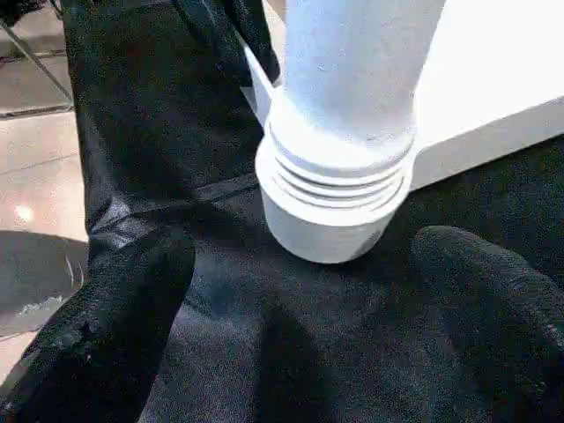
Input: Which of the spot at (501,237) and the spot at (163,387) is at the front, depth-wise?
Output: The spot at (163,387)
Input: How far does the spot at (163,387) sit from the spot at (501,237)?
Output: 160 mm
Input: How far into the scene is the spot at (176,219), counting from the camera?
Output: 166 mm
